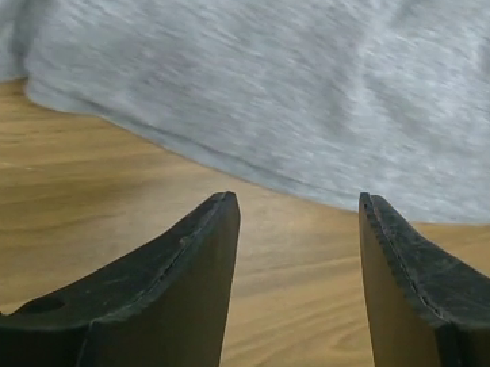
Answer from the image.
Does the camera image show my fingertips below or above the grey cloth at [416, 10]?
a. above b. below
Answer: b
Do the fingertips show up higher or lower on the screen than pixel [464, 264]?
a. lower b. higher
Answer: b
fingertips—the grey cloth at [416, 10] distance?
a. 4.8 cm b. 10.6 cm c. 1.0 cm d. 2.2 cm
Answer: b
